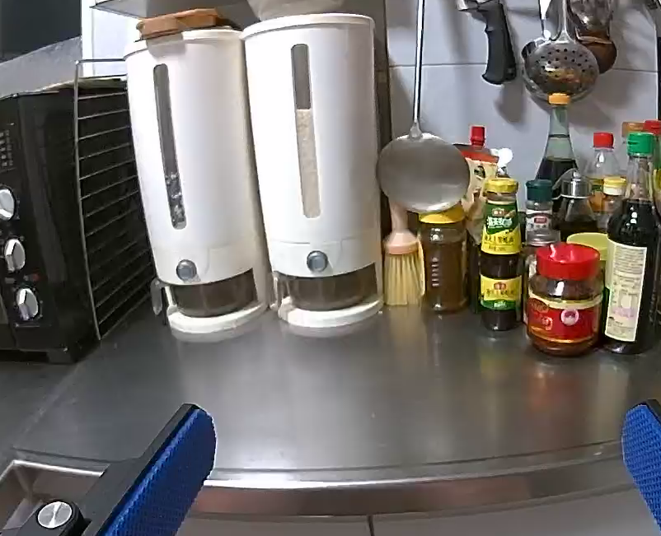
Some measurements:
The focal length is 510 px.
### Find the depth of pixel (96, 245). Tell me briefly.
I'd say 0.662 meters.

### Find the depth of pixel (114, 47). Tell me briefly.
I'd say 0.853 meters.

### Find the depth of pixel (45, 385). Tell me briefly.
I'd say 0.560 meters.

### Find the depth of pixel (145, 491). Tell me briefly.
I'd say 0.082 meters.

